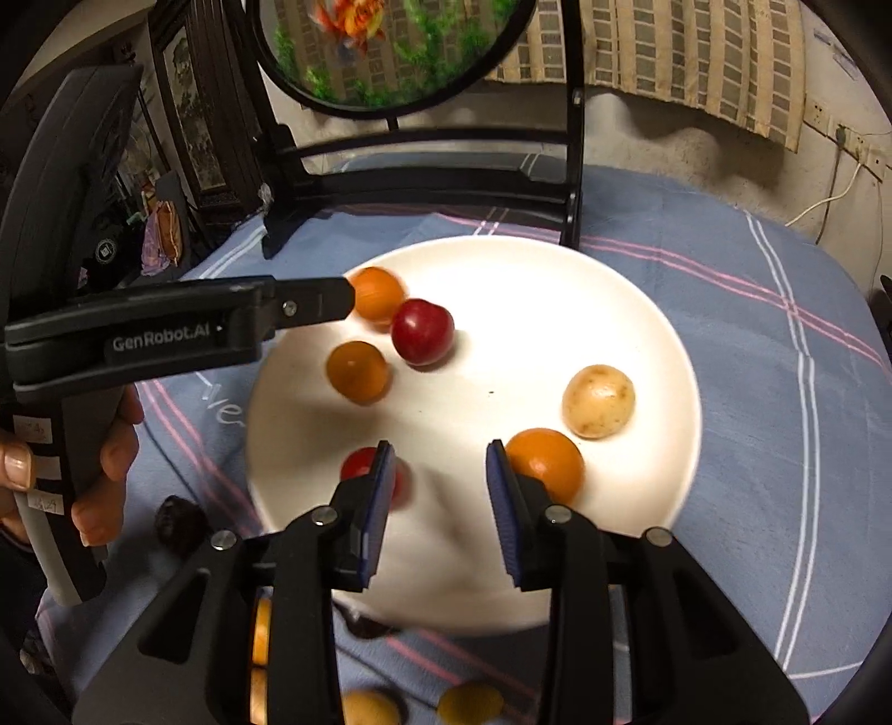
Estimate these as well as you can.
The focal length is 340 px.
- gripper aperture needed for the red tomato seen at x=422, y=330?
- Around 3.7 cm across.
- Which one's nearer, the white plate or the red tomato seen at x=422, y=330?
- The red tomato is nearer the lens.
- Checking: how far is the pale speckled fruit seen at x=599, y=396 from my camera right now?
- It's about 14.8 cm away.
